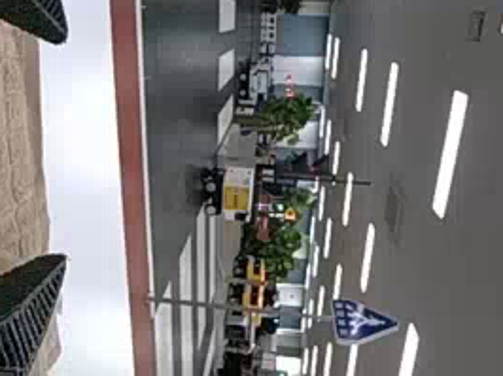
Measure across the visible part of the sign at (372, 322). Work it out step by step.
True span: about 47.7 cm
Opposite edges: (335, 322), (396, 322)
Span in the image = 396 - 335 = 61 px
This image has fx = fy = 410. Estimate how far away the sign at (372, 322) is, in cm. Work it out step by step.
Depth = focal length * true span / span in the image = 410 * 47.7 / 61 = 320.6 cm
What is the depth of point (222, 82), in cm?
693.5
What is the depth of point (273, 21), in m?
14.01
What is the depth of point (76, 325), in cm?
46.3
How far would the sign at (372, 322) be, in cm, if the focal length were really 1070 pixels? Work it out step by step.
Depth = focal length * true span / span in the image = 1070 * 47.7 / 61 = 836.7 cm
